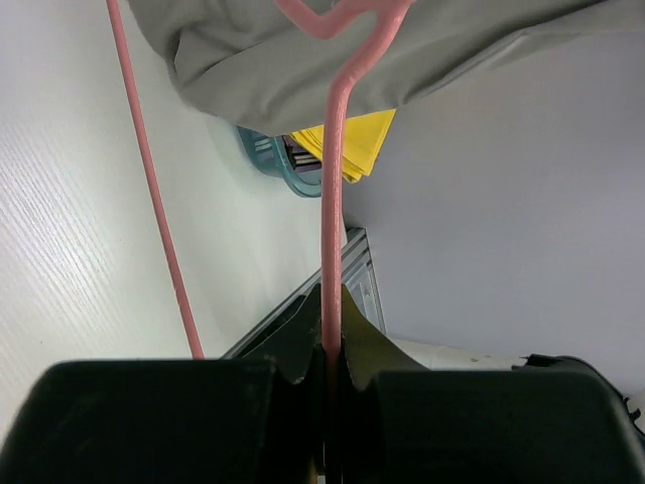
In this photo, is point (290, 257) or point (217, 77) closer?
point (217, 77)

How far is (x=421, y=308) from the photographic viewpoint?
2.650 feet

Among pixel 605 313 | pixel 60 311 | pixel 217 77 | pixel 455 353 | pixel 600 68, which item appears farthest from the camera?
pixel 455 353

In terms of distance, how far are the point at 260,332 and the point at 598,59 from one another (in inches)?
22.01

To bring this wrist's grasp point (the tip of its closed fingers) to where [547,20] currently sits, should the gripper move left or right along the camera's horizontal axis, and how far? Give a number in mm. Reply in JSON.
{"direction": "right", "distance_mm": 164}

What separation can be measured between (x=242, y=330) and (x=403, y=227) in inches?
14.15

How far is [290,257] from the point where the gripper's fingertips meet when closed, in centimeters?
46.1

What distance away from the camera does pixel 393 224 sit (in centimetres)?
74.6

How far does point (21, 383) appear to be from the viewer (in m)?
0.327

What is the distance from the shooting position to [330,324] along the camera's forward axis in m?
0.098

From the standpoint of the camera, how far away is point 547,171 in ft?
1.846

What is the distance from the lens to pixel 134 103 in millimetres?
388

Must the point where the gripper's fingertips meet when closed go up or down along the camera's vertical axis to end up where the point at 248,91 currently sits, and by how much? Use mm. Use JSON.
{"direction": "up", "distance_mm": 171}

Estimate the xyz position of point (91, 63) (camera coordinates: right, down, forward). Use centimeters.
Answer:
(-21.4, -16.3, 35.2)

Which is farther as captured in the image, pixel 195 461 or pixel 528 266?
pixel 528 266

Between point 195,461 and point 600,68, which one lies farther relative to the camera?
point 600,68

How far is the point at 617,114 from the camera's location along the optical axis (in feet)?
1.607

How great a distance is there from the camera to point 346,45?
1.113 ft

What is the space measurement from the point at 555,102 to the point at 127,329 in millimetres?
590

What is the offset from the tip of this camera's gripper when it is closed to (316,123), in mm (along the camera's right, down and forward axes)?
(-12, -140, 250)

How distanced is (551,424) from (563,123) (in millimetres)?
604

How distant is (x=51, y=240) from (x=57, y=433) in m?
0.377

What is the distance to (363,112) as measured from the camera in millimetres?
398

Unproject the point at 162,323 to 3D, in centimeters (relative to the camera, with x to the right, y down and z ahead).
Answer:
(-18.2, 8.9, 43.2)

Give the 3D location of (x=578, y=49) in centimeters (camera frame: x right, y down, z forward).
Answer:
(31.0, -23.8, 48.0)

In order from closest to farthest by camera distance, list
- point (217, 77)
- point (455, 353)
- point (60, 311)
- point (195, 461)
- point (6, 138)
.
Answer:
point (195, 461) → point (6, 138) → point (60, 311) → point (217, 77) → point (455, 353)

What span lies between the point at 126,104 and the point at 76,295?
0.619ft
